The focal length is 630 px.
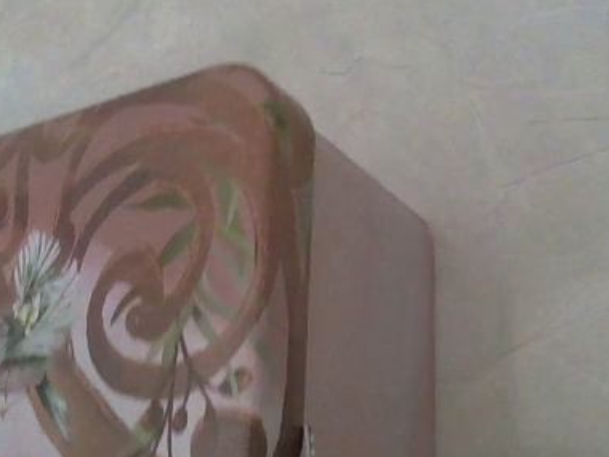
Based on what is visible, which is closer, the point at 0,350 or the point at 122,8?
the point at 0,350

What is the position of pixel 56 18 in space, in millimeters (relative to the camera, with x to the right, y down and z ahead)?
(-119, -100, 311)

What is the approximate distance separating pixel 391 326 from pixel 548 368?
46mm

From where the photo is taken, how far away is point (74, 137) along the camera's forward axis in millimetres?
129

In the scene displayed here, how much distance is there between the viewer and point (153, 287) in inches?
4.22

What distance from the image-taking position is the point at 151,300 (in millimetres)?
107

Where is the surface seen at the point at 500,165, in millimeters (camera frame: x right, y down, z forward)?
(54, -17, 175)

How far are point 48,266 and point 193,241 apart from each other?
1.40 inches

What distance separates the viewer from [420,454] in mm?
152

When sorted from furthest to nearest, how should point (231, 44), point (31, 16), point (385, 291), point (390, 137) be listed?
point (31, 16) → point (231, 44) → point (390, 137) → point (385, 291)

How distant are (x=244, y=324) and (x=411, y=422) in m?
0.067

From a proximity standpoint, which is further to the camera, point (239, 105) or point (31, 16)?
point (31, 16)

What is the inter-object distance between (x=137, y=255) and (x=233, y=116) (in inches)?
1.16

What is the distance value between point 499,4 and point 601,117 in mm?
48

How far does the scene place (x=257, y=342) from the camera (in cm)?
9.5

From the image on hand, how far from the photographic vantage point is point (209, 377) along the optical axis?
0.097 metres

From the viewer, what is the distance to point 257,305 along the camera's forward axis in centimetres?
9.7

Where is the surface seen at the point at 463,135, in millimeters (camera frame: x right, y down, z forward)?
(46, -26, 183)

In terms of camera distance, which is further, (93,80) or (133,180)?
(93,80)

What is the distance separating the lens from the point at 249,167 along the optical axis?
0.342ft

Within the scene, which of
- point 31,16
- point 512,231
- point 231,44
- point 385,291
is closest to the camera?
point 385,291

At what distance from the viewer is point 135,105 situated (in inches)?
4.82

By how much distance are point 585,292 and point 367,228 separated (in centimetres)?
6.3
